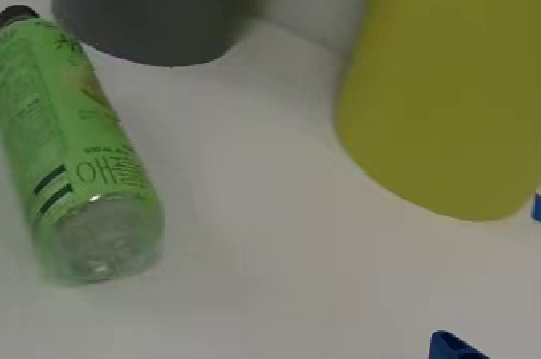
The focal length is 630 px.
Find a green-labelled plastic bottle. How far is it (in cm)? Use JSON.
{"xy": [73, 149], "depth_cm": 29.6}
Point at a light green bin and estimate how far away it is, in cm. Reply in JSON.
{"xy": [482, 8], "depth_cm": 34.0}
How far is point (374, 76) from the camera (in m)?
0.420
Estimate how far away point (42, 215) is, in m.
0.283
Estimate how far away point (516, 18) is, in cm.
33.3
